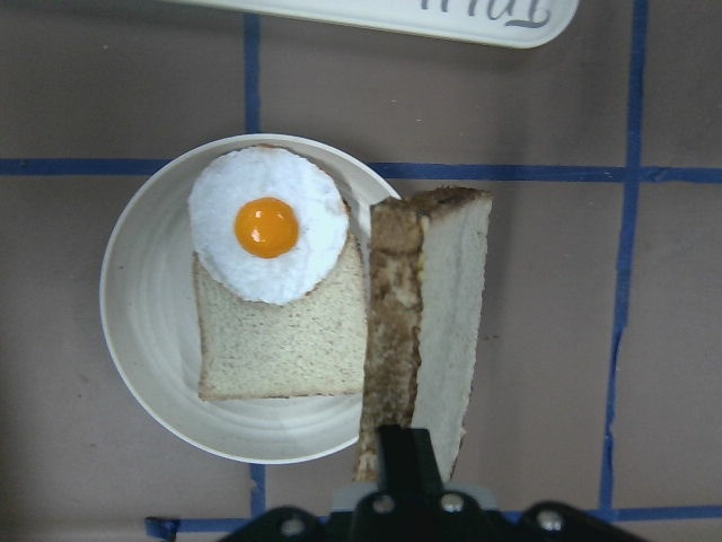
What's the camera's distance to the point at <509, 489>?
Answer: Roughly 14.3 inches.
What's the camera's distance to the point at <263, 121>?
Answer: Roughly 12.7 inches.
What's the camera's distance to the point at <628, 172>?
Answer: Roughly 13.4 inches.
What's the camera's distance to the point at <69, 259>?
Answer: Roughly 12.9 inches.
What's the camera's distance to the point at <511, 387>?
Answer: Roughly 13.9 inches.
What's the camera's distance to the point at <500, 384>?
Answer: Roughly 13.9 inches.
